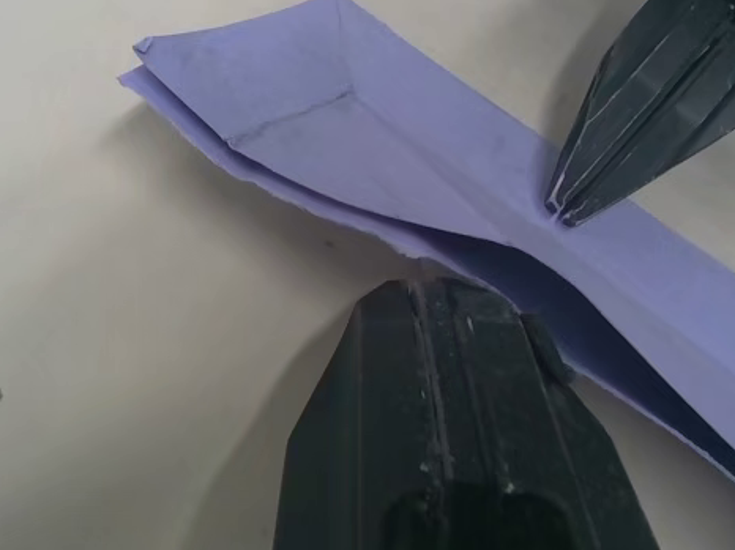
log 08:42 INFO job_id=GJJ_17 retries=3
From the camera, how far is the spot at [38, 167], in cm? Just the number. Answer: 10.1
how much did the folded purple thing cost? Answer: there's no way to tell its price from the photo.
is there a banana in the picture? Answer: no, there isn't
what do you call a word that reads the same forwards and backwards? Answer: a word like that is called a palindrome.
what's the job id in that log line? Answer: it's GJJ_17
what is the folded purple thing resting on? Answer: a pale, flat surface
